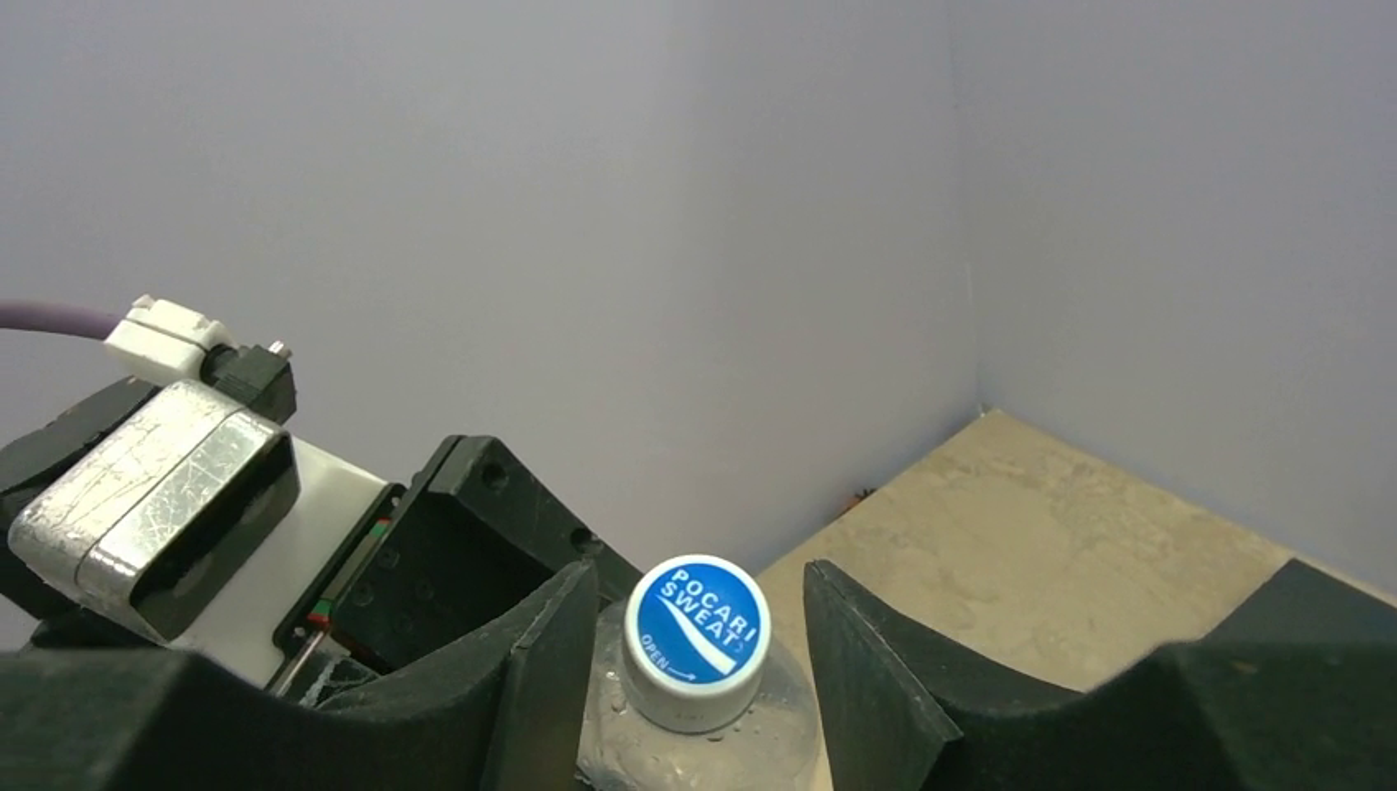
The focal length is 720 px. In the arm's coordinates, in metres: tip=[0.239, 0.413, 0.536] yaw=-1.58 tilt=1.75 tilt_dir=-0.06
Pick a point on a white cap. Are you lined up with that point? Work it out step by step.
White cap: at (696, 627)
Going straight down, the gripper lands at: (699, 579)
Offset right in the picture ≈ -0.001 m
Offset up in the picture ≈ -0.010 m
Picture right, in the arm's axes = (cos(yaw), sin(yaw)) = (cos(-1.58), sin(-1.58)) = (-0.009, -1.000)
Picture up, in the arm's axes = (-sin(yaw), cos(yaw)) = (1.000, -0.009)
Move = offset right * picture right + offset up * picture up = -0.001 * (-0.009, -1.000) + (-0.010) * (1.000, -0.009) = (-0.010, 0.001) m
New position = tip + move = (0.239, 0.413) + (-0.010, 0.001) = (0.229, 0.414) m
Distance to move = sqrt((-0.010)^2 + 0.001^2) = 0.010 m
Lined up (within 0.02 m)? 0.010 < 0.02, so yes
